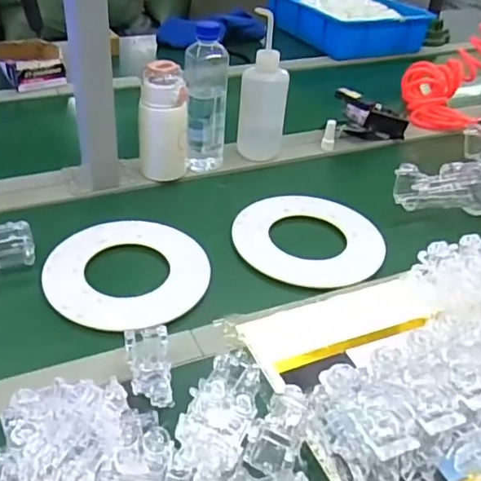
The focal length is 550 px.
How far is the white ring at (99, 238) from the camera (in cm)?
66.6
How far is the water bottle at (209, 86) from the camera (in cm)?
81.9
